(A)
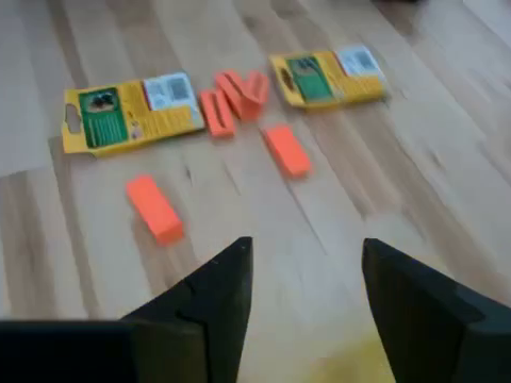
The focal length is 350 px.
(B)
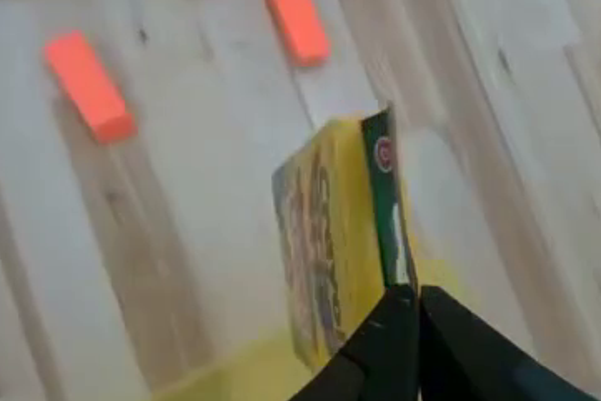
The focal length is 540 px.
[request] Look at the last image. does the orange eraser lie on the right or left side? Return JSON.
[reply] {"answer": "left"}
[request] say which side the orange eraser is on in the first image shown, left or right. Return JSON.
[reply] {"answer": "left"}
